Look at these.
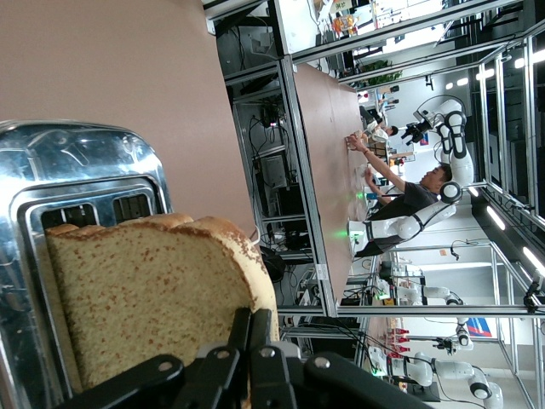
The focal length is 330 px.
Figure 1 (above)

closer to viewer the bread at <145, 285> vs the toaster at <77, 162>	bread
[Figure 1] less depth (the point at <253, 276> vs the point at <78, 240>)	point at <253, 276>
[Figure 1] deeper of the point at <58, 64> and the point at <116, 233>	point at <58, 64>
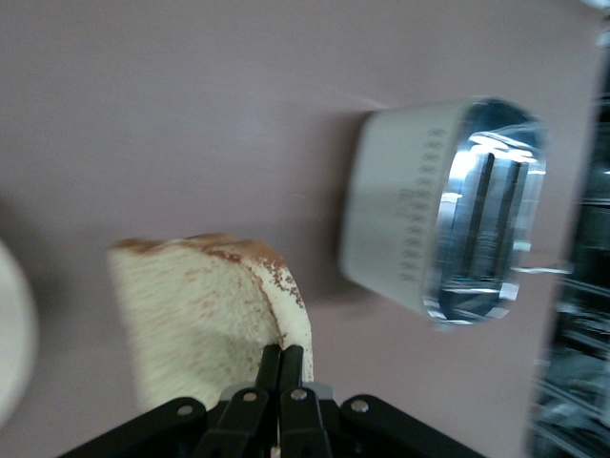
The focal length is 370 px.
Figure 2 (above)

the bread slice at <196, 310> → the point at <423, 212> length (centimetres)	28.6
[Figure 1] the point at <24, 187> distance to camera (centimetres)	18.3
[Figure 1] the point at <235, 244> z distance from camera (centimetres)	15.5
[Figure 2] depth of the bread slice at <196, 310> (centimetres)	17.5
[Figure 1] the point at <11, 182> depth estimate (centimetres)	17.7
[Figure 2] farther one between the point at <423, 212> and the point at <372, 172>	point at <372, 172>
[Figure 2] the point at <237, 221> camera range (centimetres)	44.4
